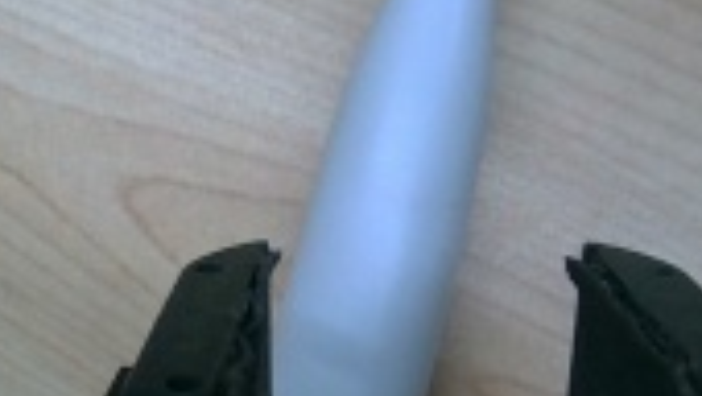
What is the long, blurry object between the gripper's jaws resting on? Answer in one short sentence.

It is resting on a surface with a wood grain pattern.

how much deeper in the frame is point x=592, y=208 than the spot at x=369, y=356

0.8 inches

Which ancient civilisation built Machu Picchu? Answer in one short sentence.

The Inca civilisation built Machu Picchu.

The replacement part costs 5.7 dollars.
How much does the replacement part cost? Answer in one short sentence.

The replacement part costs 5.7 dollars.

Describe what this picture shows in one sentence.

A blurry, long, smooth, pale bluish object lies on a light wood-grain surface between the two black jaws of a gripper.

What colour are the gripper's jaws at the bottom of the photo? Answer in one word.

Black

